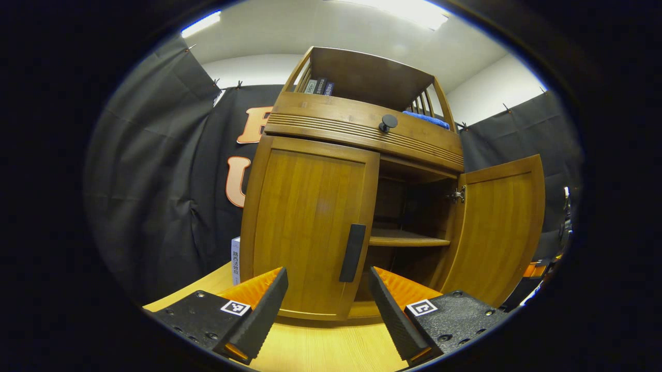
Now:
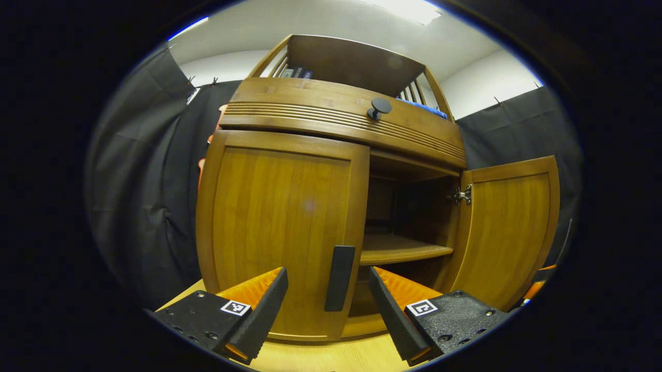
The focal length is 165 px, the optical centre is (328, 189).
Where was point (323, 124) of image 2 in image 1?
[344, 135]
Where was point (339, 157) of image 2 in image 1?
[357, 160]
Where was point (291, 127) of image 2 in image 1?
[320, 136]
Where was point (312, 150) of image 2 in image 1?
[337, 154]
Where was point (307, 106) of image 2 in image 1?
[332, 120]
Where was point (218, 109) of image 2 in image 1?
[245, 111]
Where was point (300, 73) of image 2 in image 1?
[323, 84]
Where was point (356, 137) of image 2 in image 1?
[369, 145]
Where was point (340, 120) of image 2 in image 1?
[357, 132]
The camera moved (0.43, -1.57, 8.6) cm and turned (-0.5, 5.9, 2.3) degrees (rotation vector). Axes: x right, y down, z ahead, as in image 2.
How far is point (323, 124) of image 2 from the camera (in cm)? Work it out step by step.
In image 1: (344, 135)
Lens distortion: too large to triangulate
Depth by eye ≈ 22.2 cm
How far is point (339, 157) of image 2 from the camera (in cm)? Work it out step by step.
In image 1: (357, 160)
Lens distortion: small
With the camera's turn undone = (357, 160) rotated by (0.5, -5.9, -2.3) degrees = (339, 158)
Shift in y = 158 - 157 = 1 px, too small to triangulate
Depth by eye ≈ 22.7 cm
